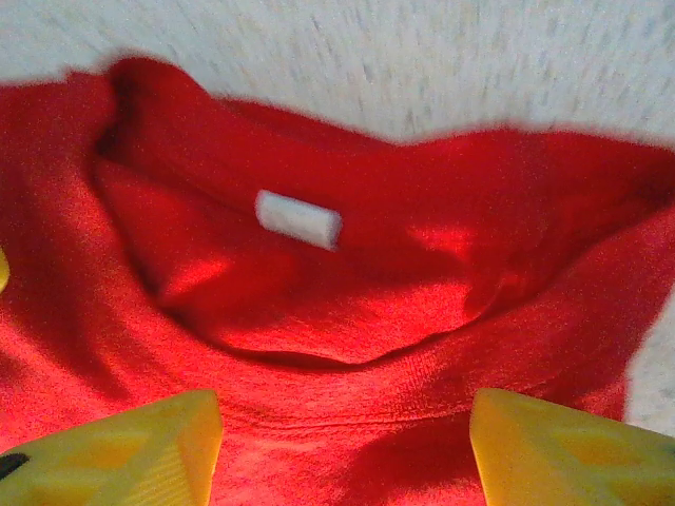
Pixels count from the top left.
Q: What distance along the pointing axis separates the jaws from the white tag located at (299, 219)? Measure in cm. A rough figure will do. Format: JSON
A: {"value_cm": 5}
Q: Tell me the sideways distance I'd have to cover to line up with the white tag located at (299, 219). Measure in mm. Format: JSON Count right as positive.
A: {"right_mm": -13}
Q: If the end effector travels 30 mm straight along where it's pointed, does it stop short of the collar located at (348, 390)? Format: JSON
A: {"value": false}
